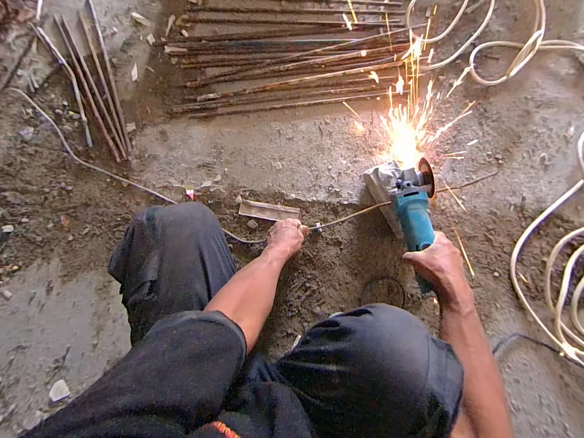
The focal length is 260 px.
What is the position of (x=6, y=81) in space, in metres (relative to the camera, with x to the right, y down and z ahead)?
(-0.890, -0.428, 0.814)

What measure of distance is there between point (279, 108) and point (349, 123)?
0.20 metres

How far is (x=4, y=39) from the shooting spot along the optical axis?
0.83 m

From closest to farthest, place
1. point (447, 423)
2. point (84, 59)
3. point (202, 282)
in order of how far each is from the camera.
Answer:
point (447, 423), point (202, 282), point (84, 59)

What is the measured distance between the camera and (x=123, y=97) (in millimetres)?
773

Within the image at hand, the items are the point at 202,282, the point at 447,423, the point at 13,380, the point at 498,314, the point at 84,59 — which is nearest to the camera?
the point at 447,423

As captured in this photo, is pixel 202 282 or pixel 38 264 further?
pixel 38 264

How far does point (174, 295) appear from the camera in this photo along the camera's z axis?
392 millimetres

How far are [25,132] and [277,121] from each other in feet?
2.52

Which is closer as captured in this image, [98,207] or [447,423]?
[447,423]

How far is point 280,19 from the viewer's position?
2.535ft

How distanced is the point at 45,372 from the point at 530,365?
3.948ft

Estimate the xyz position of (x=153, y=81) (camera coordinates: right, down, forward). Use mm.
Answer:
(-413, -409, 777)

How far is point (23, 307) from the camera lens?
0.72m

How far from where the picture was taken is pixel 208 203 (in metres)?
0.71

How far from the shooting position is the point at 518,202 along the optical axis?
66.5 centimetres

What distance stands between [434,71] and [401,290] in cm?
60.7

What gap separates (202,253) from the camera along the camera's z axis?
16.33 inches

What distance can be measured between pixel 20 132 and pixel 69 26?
0.37m

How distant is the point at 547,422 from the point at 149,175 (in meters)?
1.15

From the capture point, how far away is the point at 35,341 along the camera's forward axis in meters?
0.70

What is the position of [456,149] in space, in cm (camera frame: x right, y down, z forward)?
(43.6, -18.4, 69.1)

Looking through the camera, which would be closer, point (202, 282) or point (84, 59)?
point (202, 282)
